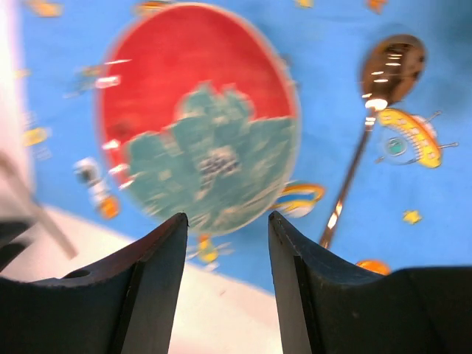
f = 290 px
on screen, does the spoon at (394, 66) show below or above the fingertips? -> Above
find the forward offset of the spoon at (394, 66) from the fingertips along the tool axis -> Around 4.4 inches
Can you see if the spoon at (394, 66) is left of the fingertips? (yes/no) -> No
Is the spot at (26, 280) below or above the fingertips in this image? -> Below
